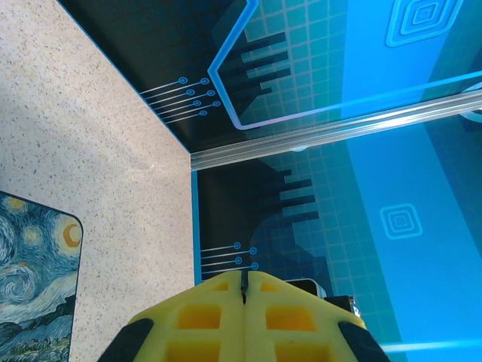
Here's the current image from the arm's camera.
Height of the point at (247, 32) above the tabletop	0.234 m
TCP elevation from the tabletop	0.245 m
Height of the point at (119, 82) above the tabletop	0.000 m
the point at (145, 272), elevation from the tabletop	0.000 m
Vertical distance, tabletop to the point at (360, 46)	0.433 m
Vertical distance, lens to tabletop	0.268 m
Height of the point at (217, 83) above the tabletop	0.147 m
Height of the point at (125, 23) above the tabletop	0.052 m
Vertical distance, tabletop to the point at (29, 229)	0.076 m
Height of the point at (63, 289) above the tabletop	0.075 m
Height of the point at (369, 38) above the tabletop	0.448 m
